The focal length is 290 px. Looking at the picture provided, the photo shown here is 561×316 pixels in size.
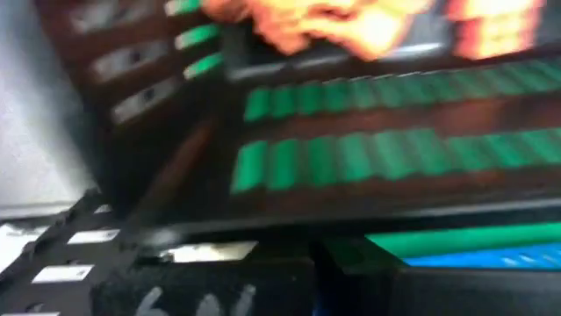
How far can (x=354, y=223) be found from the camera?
7.5cm

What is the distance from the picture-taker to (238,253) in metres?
0.073

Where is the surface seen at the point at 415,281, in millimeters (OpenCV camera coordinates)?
(18, 17, 38)

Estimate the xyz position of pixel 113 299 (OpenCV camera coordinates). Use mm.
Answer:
(-21, 18, 36)

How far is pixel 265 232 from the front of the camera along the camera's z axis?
74mm

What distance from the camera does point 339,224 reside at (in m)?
0.077

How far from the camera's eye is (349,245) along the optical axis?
68mm

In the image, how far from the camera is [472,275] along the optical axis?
1.38 inches

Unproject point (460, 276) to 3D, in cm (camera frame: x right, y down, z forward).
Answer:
(2.3, 1.5, 3.5)

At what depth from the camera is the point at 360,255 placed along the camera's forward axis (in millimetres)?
62

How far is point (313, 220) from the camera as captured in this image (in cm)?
7.7

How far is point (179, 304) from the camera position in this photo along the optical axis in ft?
0.119
